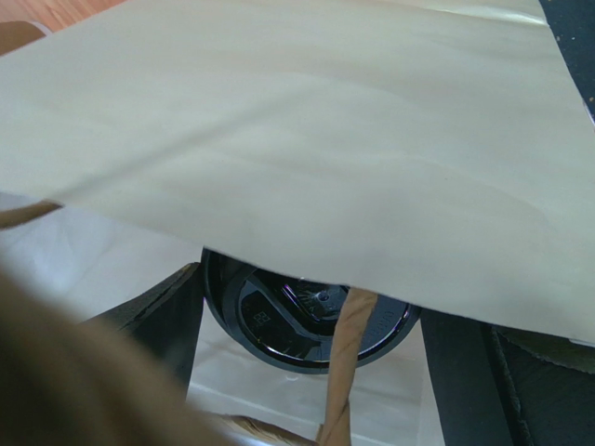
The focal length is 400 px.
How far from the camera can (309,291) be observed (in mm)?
140

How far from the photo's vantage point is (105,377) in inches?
3.06

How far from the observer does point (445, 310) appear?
0.12 metres

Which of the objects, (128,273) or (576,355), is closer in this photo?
(576,355)

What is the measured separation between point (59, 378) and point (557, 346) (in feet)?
0.29

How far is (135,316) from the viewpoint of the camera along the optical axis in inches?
3.78

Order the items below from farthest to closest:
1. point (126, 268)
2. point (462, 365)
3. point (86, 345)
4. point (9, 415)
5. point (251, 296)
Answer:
point (126, 268) → point (251, 296) → point (462, 365) → point (86, 345) → point (9, 415)

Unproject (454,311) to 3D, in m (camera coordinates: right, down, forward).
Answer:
(0.043, 0.025, 0.109)

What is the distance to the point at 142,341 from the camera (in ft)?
0.31

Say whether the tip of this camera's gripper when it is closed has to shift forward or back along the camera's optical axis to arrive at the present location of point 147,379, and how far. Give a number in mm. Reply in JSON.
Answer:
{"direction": "back", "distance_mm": 52}

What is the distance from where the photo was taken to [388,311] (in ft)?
0.46

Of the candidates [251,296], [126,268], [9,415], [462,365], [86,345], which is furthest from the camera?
[126,268]

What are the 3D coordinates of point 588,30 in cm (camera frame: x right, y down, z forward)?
(19.8, -13.1, 26.1)

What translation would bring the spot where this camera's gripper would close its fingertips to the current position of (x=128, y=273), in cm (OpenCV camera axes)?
(-15.2, 2.4, 20.5)

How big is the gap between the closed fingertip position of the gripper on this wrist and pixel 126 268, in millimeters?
255

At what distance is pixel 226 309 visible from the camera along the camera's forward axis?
0.458 feet

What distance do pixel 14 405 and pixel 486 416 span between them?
0.09m

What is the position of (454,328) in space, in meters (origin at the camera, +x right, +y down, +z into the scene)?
(0.044, 0.029, 0.109)

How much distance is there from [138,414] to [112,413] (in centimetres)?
1.3

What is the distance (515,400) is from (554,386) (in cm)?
1.5

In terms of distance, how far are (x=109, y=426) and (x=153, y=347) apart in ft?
0.07

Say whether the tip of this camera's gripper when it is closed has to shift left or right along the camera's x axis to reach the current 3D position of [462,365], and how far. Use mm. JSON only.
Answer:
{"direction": "right", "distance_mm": 37}

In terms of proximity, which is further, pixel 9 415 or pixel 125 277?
pixel 125 277

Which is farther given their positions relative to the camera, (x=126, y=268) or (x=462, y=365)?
(x=126, y=268)

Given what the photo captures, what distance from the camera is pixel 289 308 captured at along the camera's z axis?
0.14 m

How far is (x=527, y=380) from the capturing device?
71 millimetres
